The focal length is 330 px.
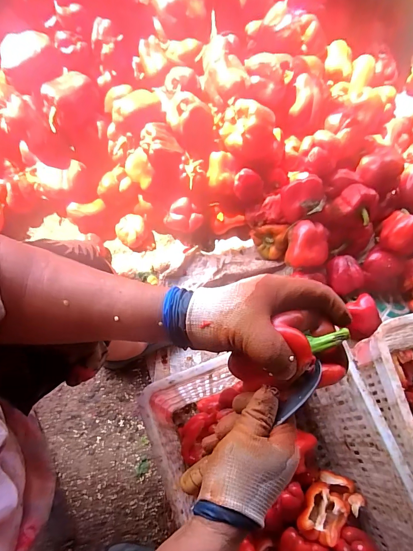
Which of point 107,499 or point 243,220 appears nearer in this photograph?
point 107,499

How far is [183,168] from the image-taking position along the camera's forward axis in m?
0.854

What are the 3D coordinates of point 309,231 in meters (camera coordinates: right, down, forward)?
(0.241, -0.081, 0.817)

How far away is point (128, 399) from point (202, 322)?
57.3 cm

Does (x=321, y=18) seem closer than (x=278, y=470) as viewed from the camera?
No

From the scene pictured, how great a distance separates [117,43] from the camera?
3.124ft

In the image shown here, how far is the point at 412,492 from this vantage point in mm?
414

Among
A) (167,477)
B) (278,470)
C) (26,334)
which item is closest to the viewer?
(278,470)

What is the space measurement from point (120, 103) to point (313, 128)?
45.1cm

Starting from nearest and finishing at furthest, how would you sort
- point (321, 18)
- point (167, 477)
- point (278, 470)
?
point (278, 470) < point (167, 477) < point (321, 18)

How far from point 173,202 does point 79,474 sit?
693 millimetres

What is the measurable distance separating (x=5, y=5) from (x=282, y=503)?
1.263 m

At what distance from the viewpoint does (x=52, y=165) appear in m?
0.930

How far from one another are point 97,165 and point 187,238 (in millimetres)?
277

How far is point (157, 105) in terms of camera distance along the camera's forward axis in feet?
2.869

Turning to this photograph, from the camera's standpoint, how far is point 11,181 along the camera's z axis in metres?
0.948

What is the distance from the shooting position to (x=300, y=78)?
2.922 feet

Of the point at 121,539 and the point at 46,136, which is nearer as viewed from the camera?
the point at 121,539

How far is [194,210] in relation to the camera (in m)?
0.904

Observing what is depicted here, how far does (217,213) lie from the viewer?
35.79 inches

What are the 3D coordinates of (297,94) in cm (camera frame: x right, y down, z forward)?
(21.1, -37.8, 89.2)

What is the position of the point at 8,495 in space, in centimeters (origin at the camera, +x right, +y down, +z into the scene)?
(-15.6, 17.2, 22.4)

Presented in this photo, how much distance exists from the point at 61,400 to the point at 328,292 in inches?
27.94
